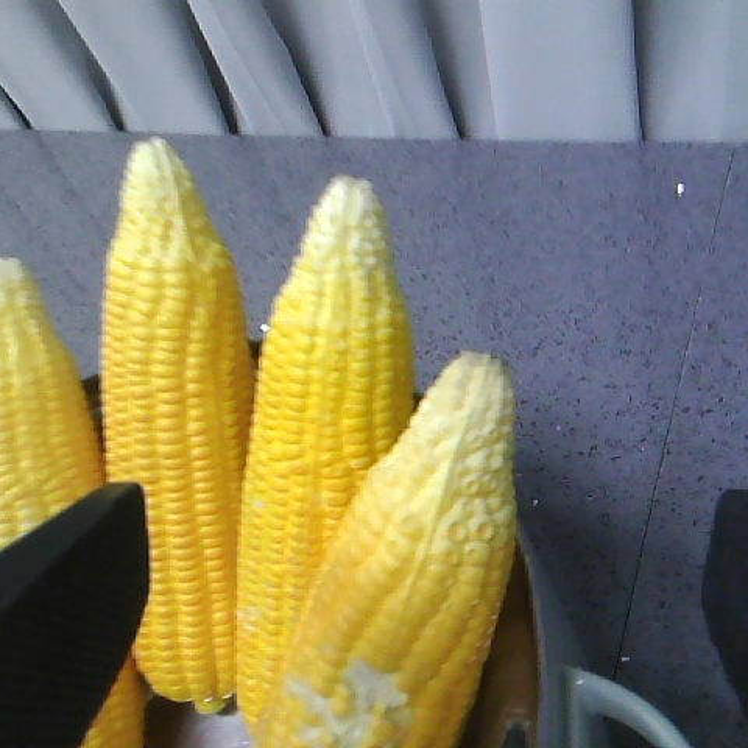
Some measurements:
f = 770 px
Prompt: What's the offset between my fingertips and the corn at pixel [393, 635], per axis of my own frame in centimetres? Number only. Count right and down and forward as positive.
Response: -0.9, 5.0, 3.8

